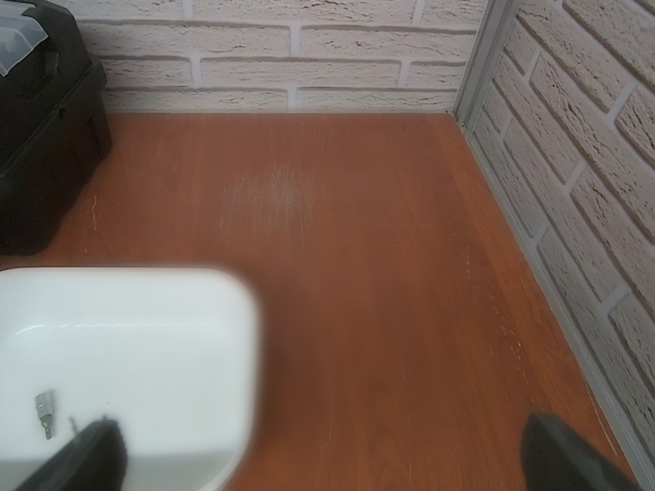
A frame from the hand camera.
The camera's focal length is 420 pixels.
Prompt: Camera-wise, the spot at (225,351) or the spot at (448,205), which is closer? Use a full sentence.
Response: Depth-wise, of the spot at (225,351) and the spot at (448,205), the nearer is the spot at (225,351).

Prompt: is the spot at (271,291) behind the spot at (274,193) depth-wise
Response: Nope.

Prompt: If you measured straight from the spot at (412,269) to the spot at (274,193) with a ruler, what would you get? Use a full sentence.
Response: The distance from the spot at (412,269) to the spot at (274,193) is 18.7 centimetres.

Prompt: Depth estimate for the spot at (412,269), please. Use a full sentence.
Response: The distance from the camera to the spot at (412,269) is 47.5 centimetres.

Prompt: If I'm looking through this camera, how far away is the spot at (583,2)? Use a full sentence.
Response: The range from the camera to the spot at (583,2) is 43.6 centimetres.

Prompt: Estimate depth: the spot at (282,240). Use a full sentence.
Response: From the lens, the spot at (282,240) is about 48.2 centimetres away.

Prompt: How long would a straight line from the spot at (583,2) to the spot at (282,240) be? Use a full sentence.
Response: The estimated distance from the spot at (282,240) to the spot at (583,2) is 40.8 centimetres.

